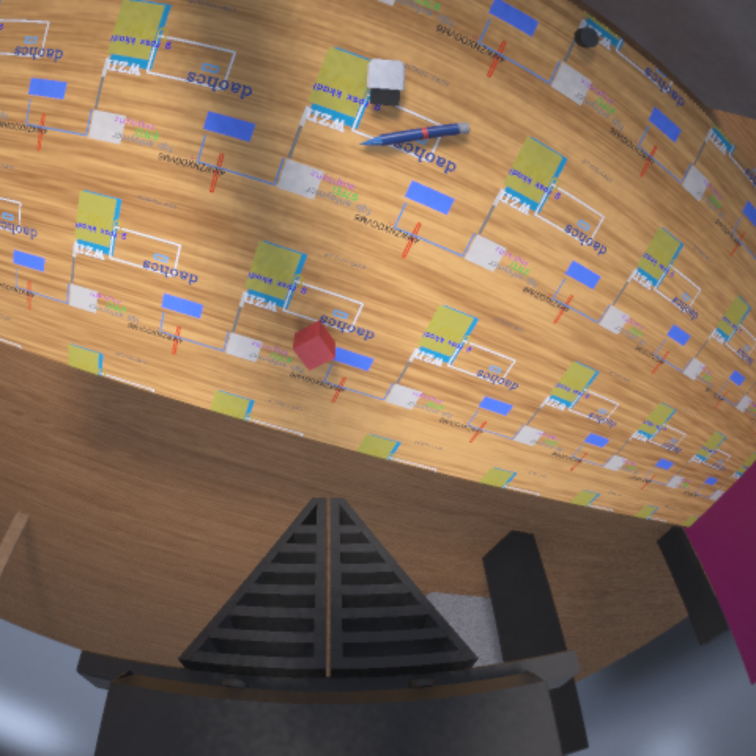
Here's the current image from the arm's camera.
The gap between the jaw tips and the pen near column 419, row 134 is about 31cm.
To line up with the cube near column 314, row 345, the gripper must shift left.
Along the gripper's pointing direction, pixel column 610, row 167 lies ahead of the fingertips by 30cm.
